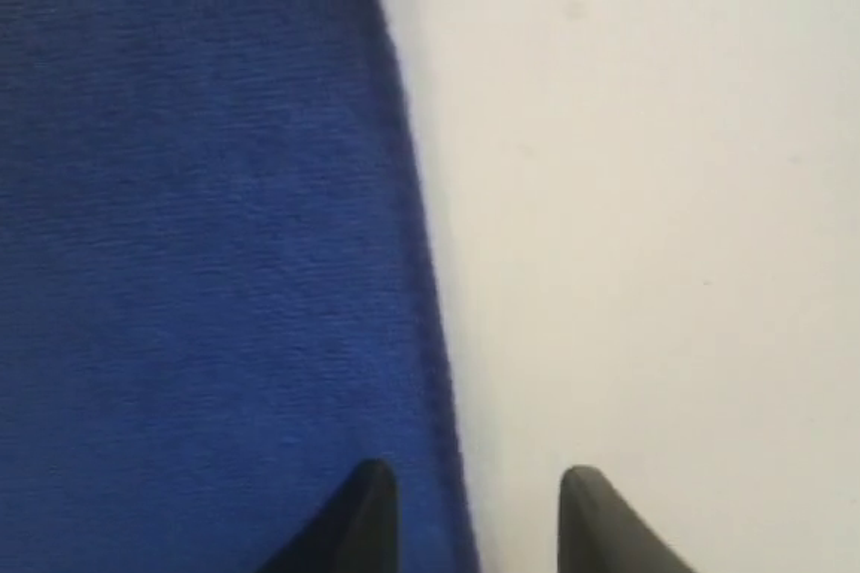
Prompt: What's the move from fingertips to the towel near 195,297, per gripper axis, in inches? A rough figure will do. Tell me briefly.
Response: 2 inches to the left, 1 inch up and 1 inch forward, relative to the hand.

